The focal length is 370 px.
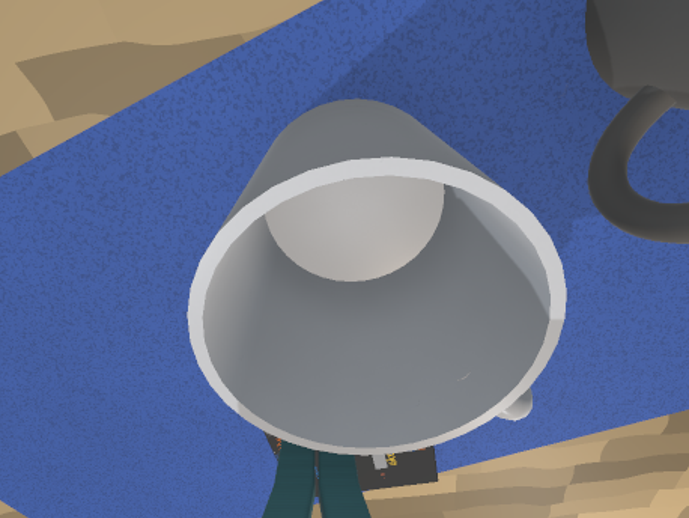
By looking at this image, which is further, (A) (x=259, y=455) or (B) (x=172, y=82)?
(A) (x=259, y=455)

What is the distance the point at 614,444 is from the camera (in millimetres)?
235

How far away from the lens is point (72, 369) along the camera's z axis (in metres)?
0.190

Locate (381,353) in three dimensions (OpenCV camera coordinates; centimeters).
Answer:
(1.2, 3.2, 12.5)

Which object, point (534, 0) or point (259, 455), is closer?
point (534, 0)

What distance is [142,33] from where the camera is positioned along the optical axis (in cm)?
12.0

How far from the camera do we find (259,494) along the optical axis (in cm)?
25.1

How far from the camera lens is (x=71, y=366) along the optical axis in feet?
0.621

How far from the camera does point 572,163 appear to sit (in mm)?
147

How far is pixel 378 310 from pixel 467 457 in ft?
0.503

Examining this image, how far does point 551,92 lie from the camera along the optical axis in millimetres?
134

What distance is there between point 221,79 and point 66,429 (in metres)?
0.221

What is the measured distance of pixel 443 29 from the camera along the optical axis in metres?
0.123

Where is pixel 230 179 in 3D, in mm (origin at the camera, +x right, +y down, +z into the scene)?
(-45, -31, 144)

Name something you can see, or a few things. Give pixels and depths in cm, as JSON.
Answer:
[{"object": "mug", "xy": [375, 289], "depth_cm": 15.7}]

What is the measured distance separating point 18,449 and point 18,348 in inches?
3.49

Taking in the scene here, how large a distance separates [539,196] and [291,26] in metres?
0.113
